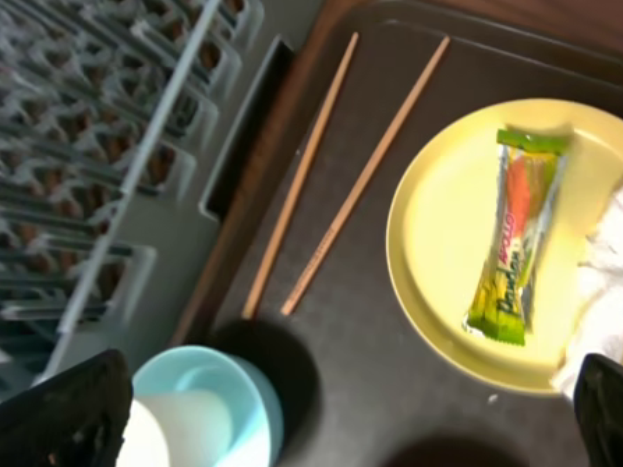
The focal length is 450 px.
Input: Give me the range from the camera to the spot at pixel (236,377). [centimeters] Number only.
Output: 31.3
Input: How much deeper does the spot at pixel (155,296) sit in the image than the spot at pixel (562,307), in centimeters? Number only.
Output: 6.7
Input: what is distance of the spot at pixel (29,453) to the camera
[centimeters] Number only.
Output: 7.0
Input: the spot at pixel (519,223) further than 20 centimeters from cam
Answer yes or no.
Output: Yes.
